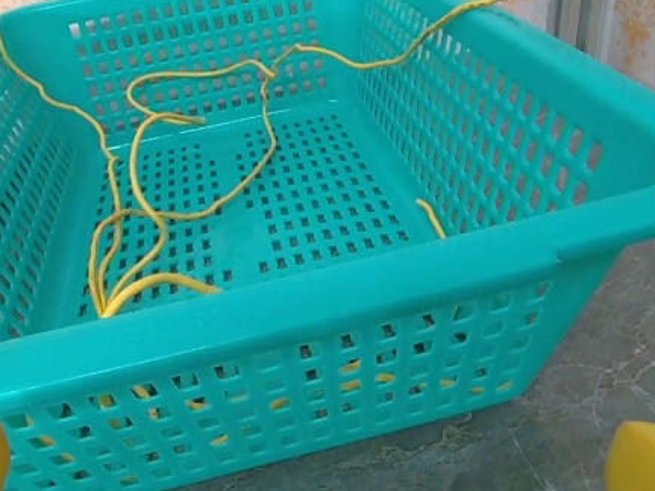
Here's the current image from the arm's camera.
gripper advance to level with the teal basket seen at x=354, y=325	0.033 m
